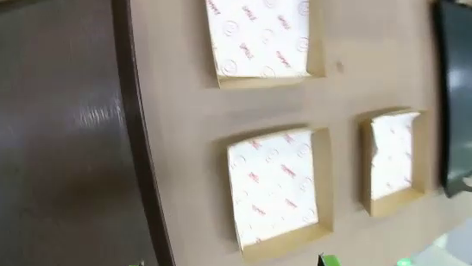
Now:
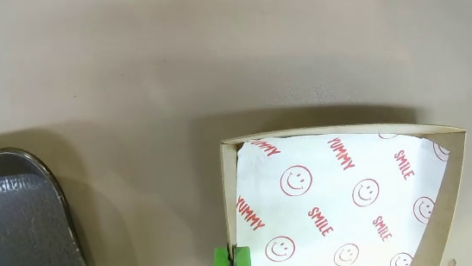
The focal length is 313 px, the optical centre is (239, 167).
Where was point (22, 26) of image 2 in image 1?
out of view
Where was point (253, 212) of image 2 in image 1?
[214, 5]
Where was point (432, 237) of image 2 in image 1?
[313, 27]
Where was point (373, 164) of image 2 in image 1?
out of view
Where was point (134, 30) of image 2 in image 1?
out of view
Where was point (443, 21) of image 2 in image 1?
out of view
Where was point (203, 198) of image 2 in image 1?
[186, 1]
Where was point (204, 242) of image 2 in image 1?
[187, 25]
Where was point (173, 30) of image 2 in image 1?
out of view
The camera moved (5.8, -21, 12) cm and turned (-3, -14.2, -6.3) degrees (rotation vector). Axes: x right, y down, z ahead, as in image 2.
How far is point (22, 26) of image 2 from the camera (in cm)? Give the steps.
Match in image 1: out of view, so can't triangulate
Estimated depth ≈ 13.1 cm
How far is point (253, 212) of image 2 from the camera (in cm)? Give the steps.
Match in image 1: (214, 5)
Lens distortion: too large to triangulate
Estimated depth ≈ 16.8 cm
